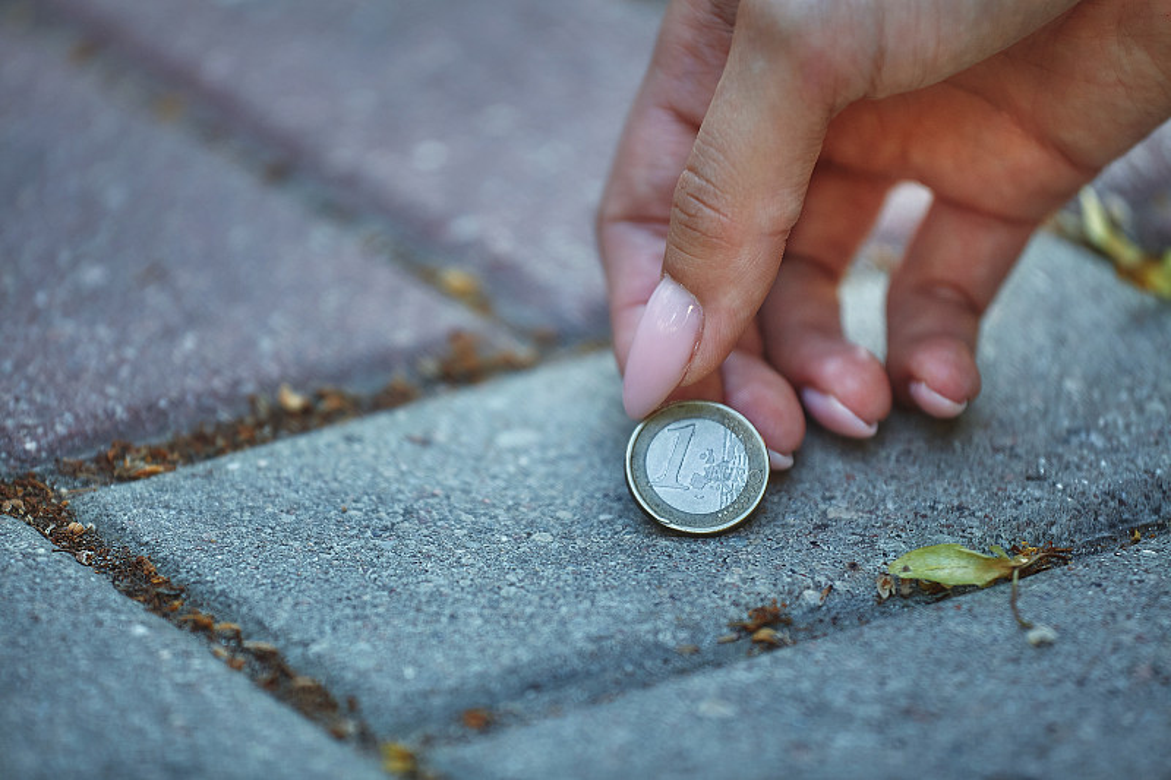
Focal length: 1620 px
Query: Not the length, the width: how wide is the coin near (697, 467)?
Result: Best guess: 2.3 centimeters.
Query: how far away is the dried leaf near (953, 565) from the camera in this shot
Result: I'd say 24.6 centimeters.
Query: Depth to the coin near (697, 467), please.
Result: 26.6 centimeters.
